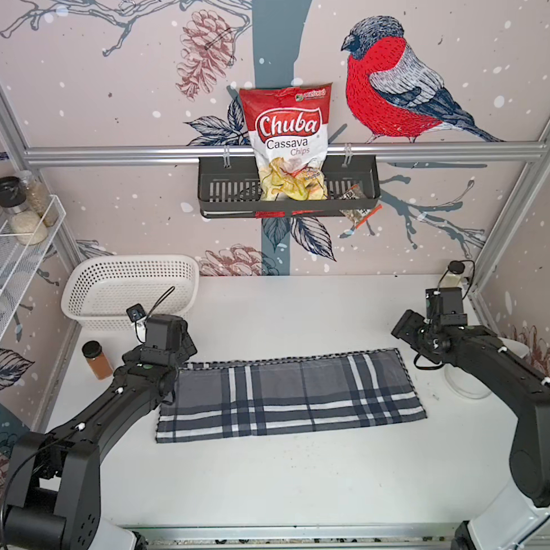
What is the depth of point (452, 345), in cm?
68.2
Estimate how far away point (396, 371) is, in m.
1.030
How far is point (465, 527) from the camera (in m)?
0.672
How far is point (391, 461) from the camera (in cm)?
88.6
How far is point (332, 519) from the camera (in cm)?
84.3
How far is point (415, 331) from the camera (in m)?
0.861
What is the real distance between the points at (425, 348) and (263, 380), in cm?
39.2
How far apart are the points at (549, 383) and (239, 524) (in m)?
0.617
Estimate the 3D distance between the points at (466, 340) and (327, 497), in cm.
43.1
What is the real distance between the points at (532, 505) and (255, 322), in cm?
75.2
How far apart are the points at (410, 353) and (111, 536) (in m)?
0.808
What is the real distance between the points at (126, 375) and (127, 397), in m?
0.069
